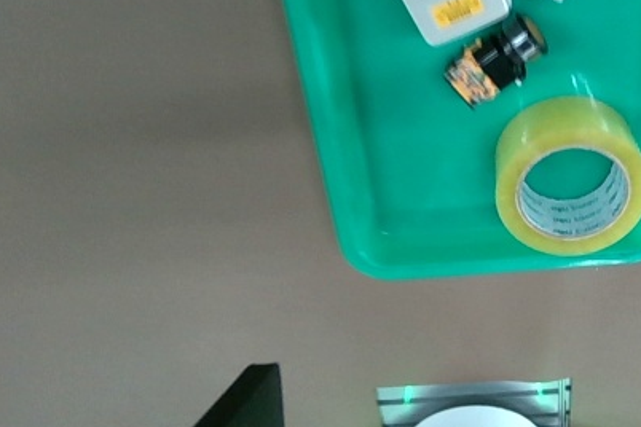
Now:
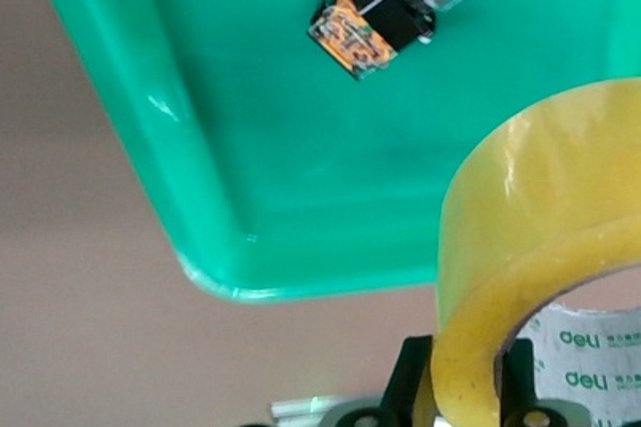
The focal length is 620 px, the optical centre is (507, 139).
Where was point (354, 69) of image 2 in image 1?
[471, 101]
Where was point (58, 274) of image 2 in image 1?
[248, 254]
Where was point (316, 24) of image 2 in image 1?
[449, 71]
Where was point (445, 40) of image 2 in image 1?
[532, 83]
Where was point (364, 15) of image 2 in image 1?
[480, 65]
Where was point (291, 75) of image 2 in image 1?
[426, 109]
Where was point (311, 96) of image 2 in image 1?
[438, 124]
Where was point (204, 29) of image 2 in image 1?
[375, 76]
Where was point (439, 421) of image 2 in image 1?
[513, 413]
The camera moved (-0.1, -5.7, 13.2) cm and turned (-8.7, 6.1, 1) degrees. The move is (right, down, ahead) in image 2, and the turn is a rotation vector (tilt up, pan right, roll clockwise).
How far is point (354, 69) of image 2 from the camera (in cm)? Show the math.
In image 1: (471, 101)
Lens distortion: small
With the camera's turn undone = (471, 101) rotated by (8.7, -6.1, -1) degrees = (401, 5)
Parallax in y = 5 - 69 = -64 px
Pixels from centre = 5 - 139 = -134 px
Depth = (focal length * move down - pixels from centre * move ahead) / parallax = (620 * (-5.7) - (-134) * 13.2) / (-64) = (-3534 - (-1768.8)) / (-64) = -1765.2 / (-64) = 27.6 cm
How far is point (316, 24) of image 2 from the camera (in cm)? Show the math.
In image 1: (449, 71)
Lens distortion: small
With the camera's turn undone = (449, 71) rotated by (8.7, -6.1, -1) degrees = (377, -27)
Parallax in x = 377 - 316 = 61 px
Pixels from centre = 377 - 507 = -130 px
Depth = (focal length * move right - pixels from centre * move ahead) / parallax = (620 * (-0.1) - (-130) * 13.2) / 61 = (-62 - (-1716)) / 61 = 1654 / 61 = 27.1 cm
